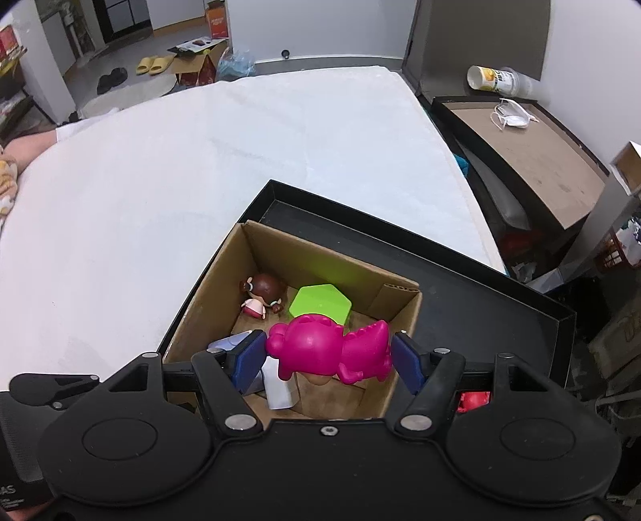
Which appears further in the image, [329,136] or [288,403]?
[329,136]

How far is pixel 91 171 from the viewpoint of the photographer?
40.1 centimetres

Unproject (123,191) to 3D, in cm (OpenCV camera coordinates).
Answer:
(-32.5, -11.7, 38.0)

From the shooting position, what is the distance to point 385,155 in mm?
421

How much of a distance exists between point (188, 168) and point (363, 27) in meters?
1.383

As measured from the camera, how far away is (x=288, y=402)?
9.16 inches

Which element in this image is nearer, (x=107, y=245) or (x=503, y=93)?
(x=107, y=245)

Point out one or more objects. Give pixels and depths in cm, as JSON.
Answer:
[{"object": "pink toy", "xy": [328, 353], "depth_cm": 12.4}, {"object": "tipped cup", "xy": [496, 81], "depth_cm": 54.1}, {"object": "side table", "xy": [540, 160], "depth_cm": 49.4}, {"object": "white face mask", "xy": [512, 116], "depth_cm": 53.6}]

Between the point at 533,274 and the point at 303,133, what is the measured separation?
677 millimetres

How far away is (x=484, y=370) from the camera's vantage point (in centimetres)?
8.3

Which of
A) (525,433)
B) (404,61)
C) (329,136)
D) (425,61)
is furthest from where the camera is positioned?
(404,61)

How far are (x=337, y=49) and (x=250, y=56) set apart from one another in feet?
1.517

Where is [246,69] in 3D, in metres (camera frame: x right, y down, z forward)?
(-0.395, -0.920, 1.152)

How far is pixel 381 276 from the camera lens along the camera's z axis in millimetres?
225

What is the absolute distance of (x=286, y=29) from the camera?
1128 mm

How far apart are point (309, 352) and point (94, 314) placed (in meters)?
0.340

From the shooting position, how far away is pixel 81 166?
0.407m

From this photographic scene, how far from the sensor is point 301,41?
47.61 inches
